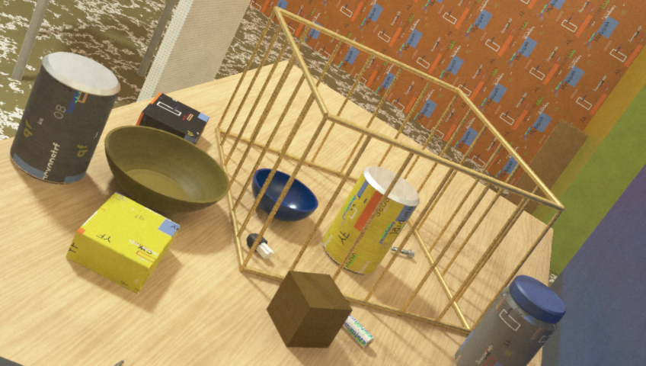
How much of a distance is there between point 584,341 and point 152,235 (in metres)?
0.64

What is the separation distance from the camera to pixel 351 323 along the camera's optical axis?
72.9cm

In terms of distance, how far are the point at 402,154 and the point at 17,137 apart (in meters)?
0.74

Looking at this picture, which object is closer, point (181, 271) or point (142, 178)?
point (181, 271)

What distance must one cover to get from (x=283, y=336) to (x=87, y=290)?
0.18 meters

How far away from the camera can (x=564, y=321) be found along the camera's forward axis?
1151 mm

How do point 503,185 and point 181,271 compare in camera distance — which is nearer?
point 181,271

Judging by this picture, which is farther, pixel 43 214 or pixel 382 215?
pixel 382 215

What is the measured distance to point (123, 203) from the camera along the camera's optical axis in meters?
0.68

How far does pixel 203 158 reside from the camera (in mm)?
824

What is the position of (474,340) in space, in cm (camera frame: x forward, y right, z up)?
(76.0, 15.8, -16.5)

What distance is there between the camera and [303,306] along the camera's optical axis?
0.66m

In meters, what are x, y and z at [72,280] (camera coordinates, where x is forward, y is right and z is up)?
(0.603, -0.208, -0.081)

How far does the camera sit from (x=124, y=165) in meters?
0.78

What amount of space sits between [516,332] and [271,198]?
0.996 ft

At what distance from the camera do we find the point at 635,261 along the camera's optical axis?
1.00 m

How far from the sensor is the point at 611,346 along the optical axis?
2.917 feet

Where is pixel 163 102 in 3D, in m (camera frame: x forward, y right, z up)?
(0.913, -0.201, 0.101)

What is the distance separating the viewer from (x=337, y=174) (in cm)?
106.3

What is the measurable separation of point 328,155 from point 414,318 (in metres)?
0.37

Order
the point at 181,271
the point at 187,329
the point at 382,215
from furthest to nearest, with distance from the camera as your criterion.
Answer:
the point at 382,215 → the point at 181,271 → the point at 187,329

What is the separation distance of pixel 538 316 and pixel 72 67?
1.671 feet

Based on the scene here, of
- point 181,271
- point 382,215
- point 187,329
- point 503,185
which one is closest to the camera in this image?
point 187,329
